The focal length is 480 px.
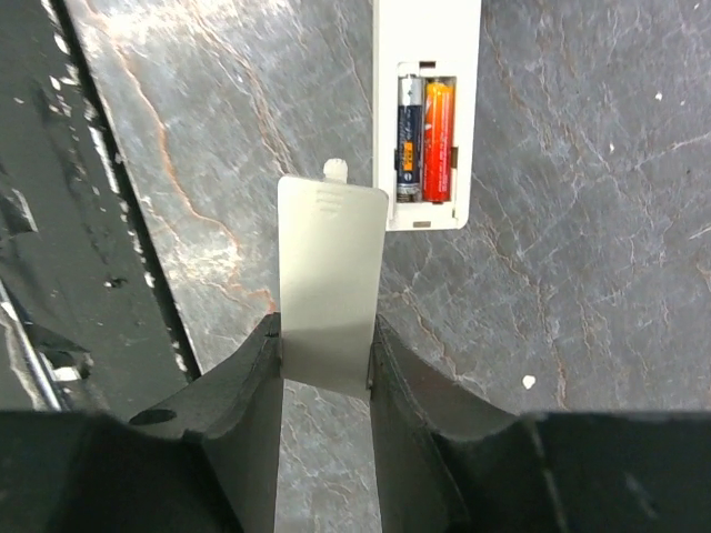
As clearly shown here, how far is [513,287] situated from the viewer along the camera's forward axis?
221 mm

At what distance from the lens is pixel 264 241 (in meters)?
0.204

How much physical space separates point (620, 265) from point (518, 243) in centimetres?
5.0

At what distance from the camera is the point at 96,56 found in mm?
176

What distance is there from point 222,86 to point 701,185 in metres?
0.208

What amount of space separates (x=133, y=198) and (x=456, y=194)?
0.130 metres

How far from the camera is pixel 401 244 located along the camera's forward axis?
21.0 centimetres

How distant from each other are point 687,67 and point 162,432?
23.4 cm

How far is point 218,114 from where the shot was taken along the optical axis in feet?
0.613

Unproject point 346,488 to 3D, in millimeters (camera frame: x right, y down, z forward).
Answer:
(-5, 114, 246)

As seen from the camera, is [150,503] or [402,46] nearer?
[150,503]

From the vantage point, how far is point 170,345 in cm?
21.3

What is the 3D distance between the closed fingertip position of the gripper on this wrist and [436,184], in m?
0.072

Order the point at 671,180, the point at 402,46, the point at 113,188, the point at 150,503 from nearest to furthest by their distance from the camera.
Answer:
the point at 150,503
the point at 402,46
the point at 113,188
the point at 671,180

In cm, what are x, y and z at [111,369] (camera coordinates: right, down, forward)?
(-11.1, 4.7, 21.3)

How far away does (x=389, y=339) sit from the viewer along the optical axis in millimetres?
117

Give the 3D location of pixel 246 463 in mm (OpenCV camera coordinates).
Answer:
(-16, 29, 69)

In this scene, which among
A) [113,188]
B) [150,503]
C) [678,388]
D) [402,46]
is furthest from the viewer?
[678,388]

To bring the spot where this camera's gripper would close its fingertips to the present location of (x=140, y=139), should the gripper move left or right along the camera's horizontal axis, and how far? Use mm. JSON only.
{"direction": "left", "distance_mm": 76}

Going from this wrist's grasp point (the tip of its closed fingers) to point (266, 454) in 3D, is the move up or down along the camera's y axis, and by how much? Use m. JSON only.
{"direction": "down", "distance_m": 0.018}

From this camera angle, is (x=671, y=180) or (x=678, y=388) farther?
(x=678, y=388)

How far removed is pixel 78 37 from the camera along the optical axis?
0.174 meters

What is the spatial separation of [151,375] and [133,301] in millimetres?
37

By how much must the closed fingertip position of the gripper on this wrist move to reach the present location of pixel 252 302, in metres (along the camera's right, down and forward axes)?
(-0.037, -0.002, 0.062)

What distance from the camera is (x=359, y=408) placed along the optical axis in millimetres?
233

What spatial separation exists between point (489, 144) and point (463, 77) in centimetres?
3.7

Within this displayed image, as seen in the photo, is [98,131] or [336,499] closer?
[98,131]
